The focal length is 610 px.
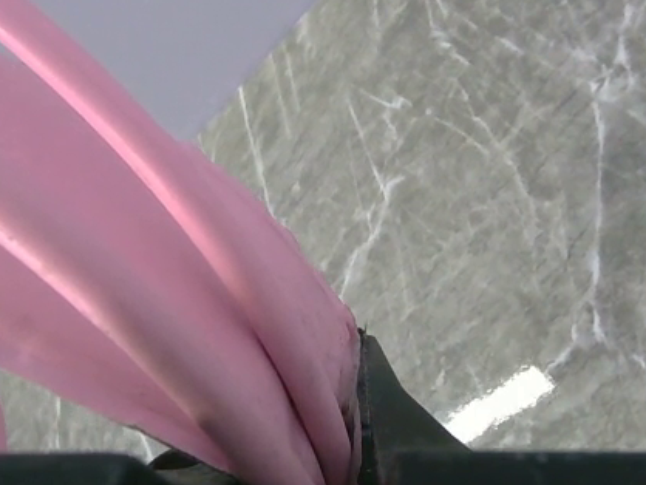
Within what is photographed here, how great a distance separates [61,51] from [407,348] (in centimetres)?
41.7

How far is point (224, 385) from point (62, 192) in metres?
0.03

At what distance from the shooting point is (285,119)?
57.6 centimetres

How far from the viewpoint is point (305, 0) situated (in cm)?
56.8

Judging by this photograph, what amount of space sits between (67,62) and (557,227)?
1.263ft

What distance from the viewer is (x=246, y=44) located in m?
0.58

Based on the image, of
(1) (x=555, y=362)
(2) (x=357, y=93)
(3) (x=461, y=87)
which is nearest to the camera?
(1) (x=555, y=362)

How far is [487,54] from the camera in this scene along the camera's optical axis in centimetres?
46.0

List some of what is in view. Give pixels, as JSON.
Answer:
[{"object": "cable", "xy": [167, 292]}]

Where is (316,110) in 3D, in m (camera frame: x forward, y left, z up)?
(0.555, 0.006, 0.118)

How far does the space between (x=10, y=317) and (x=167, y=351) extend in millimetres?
18

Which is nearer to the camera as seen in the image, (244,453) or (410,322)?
(244,453)

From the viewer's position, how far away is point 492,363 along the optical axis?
0.43 meters

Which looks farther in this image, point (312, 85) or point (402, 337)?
point (312, 85)

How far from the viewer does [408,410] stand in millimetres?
93

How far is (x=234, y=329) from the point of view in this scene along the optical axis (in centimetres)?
8.3

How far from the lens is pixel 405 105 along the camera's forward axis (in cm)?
49.9

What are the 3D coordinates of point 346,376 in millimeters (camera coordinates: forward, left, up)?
(112, -5, -25)
